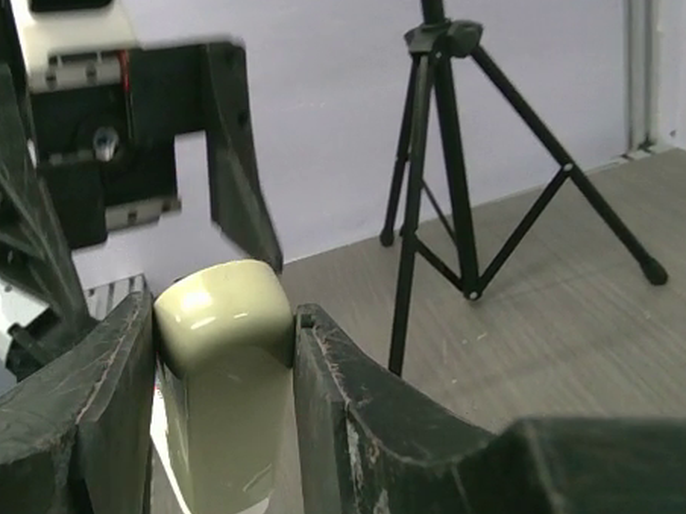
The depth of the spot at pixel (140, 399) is 109mm.
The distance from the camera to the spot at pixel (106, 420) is 82mm.
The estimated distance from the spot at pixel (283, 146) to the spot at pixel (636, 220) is 421mm.
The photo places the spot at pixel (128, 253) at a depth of 880mm.
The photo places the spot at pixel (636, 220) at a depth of 791mm.
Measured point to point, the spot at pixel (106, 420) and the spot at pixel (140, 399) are 27mm apart.
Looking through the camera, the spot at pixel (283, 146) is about 851mm away.
